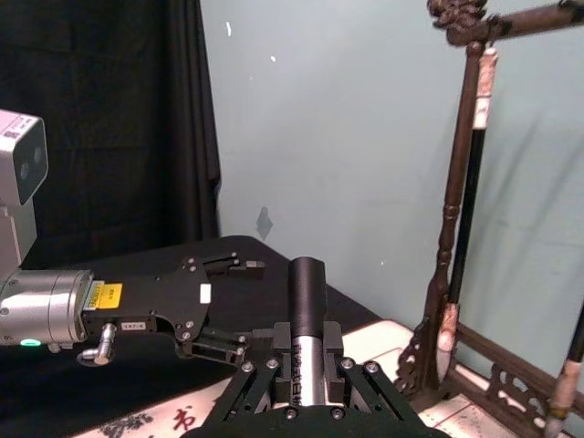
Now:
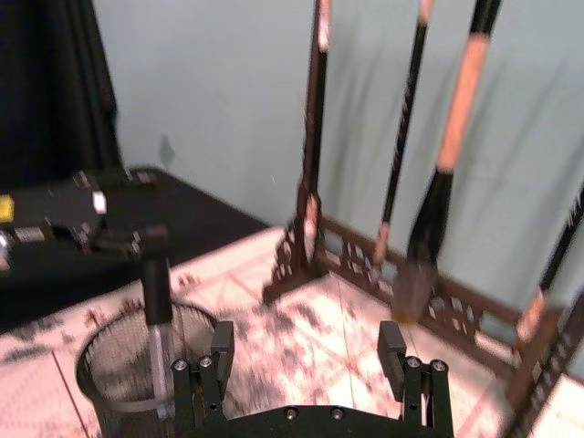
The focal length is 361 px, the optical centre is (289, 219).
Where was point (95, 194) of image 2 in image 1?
[203, 287]
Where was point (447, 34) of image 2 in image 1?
out of view
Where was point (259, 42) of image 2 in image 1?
[375, 118]
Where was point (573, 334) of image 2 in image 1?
out of view
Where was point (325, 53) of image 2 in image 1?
[481, 130]
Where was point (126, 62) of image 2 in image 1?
[234, 137]
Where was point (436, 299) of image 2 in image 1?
out of view
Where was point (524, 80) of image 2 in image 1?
out of view
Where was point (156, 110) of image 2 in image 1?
[258, 183]
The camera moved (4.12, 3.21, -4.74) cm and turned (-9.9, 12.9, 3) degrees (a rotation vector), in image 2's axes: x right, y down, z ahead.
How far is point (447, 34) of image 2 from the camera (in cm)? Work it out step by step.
Match in image 1: out of view, so can't triangulate
Estimated depth ~ 34.2 cm
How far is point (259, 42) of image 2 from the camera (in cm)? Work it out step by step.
Match in image 1: (375, 118)
Lens distortion: small
Without the rotation = (375, 118) rotated by (9.9, -12.9, -3) degrees = (288, 48)
Shift in x = 288 - 259 = 29 px
Pixels from centre = 288 - 289 = -1 px
Depth = (focal length * move right - pixels from centre * move ahead) / shift = (361 * 4.12 - (-1) * (-4.74)) / 29 = (1487.32 - 4.74) / 29 = 1482.58 / 29 = 51.1 cm
